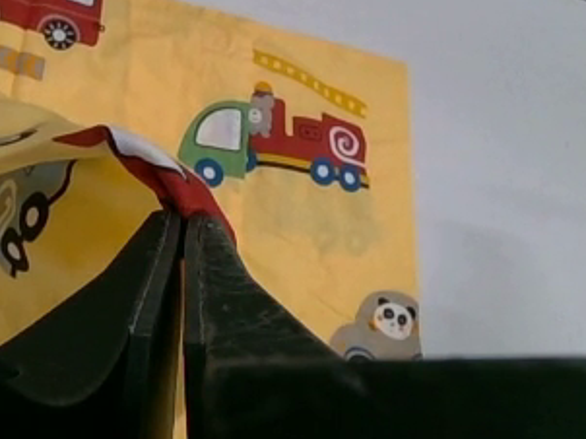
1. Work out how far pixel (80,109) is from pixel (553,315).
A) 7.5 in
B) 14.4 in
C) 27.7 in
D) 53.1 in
B
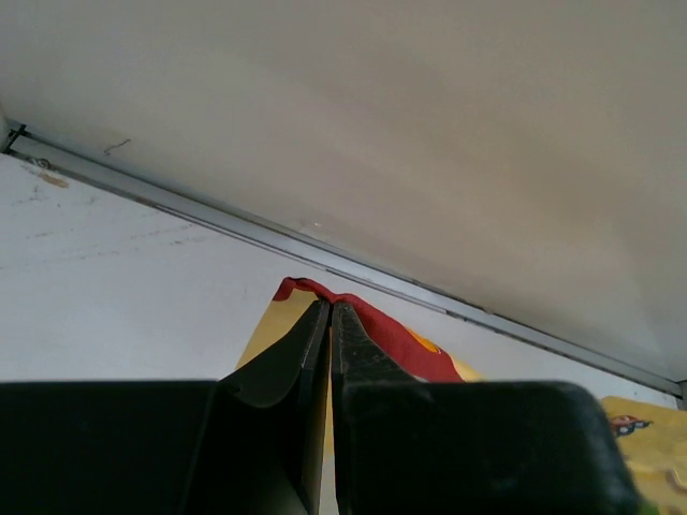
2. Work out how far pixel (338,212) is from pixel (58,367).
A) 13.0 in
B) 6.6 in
A
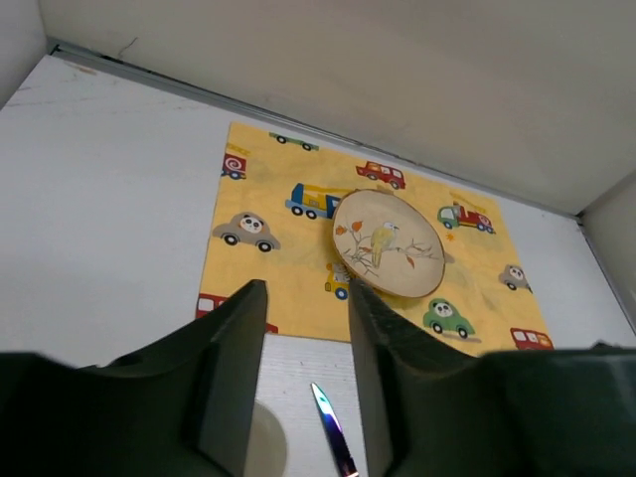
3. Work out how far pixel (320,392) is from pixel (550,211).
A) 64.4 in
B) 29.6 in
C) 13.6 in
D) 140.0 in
B
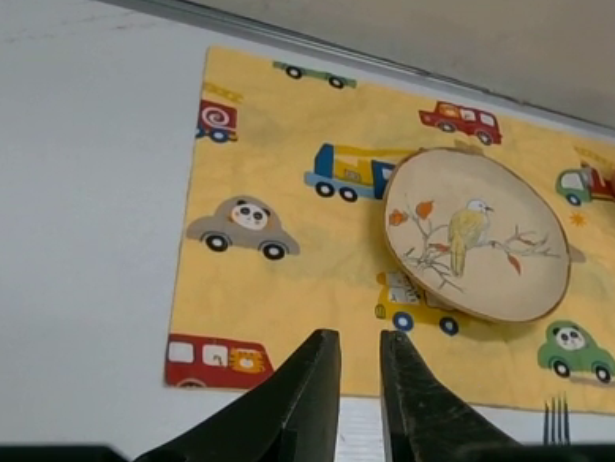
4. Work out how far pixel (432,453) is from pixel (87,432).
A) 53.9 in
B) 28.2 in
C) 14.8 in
C
